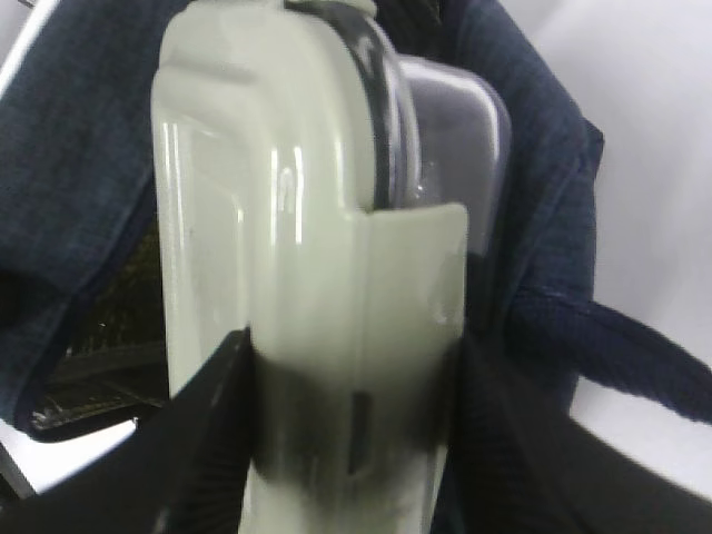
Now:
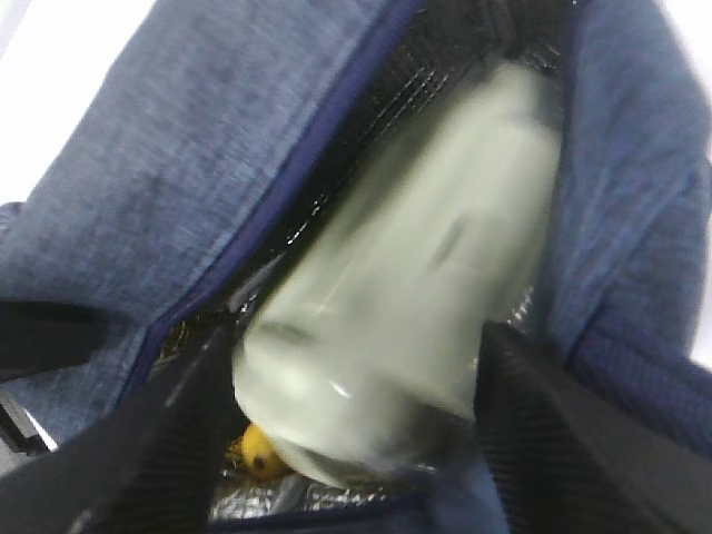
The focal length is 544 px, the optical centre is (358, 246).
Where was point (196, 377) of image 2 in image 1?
on the gripper
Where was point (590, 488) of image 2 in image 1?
on the gripper
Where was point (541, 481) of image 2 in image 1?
on the gripper
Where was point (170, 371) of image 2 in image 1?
on the gripper
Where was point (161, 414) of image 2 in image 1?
on the gripper
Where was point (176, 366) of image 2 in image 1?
on the gripper
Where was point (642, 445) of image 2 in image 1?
on the gripper
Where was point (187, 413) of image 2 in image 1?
on the gripper
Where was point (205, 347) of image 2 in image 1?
on the gripper
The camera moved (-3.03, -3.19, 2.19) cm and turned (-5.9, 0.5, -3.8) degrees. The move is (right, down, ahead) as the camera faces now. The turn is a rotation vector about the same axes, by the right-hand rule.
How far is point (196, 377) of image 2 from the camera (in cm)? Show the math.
In image 1: it moves with the camera, so can't triangulate
Depth by eye ≈ 9.4 cm
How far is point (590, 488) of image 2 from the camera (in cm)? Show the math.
In image 1: it moves with the camera, so can't triangulate
Depth by eye ≈ 6.9 cm
